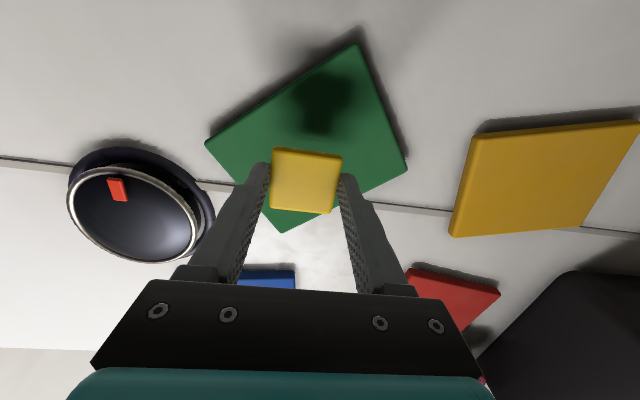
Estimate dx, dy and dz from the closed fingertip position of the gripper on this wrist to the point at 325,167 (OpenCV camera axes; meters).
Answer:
(0.015, -0.007, -0.008)

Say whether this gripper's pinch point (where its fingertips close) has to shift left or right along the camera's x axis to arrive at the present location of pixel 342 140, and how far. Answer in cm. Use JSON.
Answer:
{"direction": "right", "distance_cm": 3.1}

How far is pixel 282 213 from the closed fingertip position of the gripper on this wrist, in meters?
0.080

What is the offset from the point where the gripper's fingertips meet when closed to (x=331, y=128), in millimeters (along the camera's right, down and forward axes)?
(21, -45, 27)

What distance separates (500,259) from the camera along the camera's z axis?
307 mm

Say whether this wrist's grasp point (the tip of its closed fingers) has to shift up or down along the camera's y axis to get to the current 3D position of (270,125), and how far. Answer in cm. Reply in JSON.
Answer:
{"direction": "up", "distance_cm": 4.6}

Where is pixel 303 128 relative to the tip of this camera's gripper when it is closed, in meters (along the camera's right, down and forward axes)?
(-0.003, -0.045, 0.026)

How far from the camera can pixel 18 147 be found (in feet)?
0.675

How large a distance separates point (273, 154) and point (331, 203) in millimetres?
57

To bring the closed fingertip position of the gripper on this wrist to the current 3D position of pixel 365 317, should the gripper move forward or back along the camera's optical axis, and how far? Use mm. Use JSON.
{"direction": "back", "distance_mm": 109}

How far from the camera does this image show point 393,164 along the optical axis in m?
0.213

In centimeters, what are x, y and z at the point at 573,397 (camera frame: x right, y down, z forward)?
(32.8, 25.5, 29.4)

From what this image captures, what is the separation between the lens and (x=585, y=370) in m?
0.286

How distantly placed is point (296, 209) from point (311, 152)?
0.154 feet

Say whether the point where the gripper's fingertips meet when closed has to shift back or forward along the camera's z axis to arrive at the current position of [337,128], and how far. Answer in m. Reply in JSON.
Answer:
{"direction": "forward", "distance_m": 0.027}

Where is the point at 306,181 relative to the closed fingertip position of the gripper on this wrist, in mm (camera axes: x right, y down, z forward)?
(1, 3, -3)

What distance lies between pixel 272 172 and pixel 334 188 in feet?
0.152

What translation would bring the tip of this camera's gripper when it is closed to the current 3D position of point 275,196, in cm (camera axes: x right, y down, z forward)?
(-2.2, 1.3, 0.3)

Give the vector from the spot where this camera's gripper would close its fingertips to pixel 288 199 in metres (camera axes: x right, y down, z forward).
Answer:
(-0.013, 0.016, 0.005)

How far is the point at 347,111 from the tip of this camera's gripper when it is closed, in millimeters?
69
